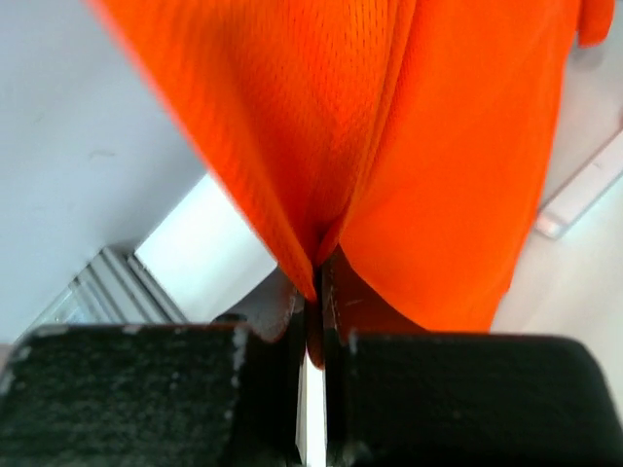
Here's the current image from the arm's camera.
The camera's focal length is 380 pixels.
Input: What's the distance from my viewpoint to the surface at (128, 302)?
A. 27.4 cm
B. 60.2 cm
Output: B.
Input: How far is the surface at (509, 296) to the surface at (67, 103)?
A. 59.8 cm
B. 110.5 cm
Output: A.
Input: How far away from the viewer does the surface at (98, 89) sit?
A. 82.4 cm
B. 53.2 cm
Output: B.
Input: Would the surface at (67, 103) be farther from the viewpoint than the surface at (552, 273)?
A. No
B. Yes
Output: B.
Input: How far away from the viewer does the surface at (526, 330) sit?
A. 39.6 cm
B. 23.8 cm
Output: A.
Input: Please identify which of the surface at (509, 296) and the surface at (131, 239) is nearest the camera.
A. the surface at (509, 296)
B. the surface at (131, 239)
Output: A.
